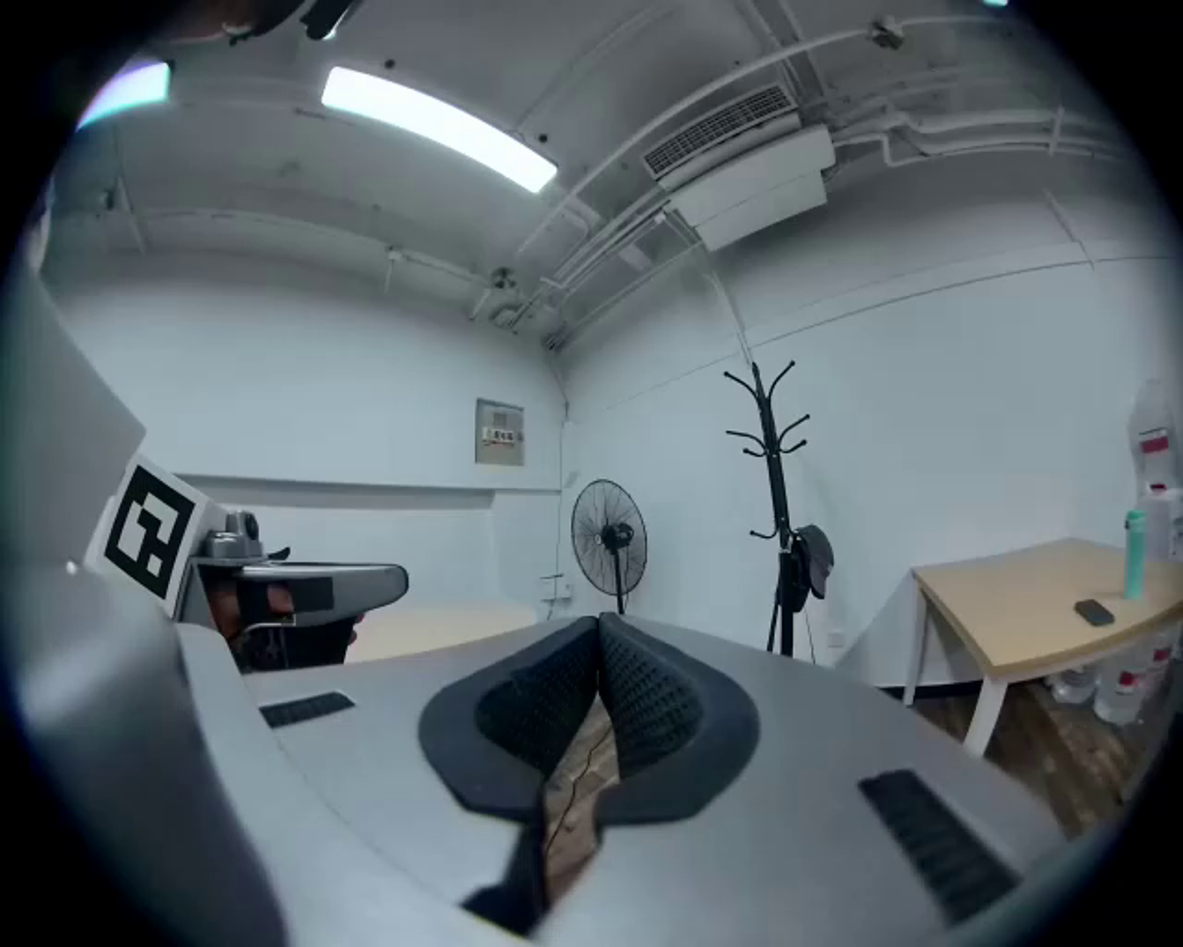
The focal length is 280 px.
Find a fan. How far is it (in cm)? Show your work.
Pixel: (610, 541)
Edges: (609, 481), (609, 592)
Size in pixels = 592 - 481 = 111 px
True size ≈ 79.8 cm
Depth = focal length · true size / size in pixels = 280 · 79.8 / 111 = 201.3 cm
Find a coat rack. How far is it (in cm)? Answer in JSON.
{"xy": [790, 592], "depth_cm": 94.1}
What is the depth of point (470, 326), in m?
2.298
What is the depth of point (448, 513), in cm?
209.5
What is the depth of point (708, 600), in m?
1.747
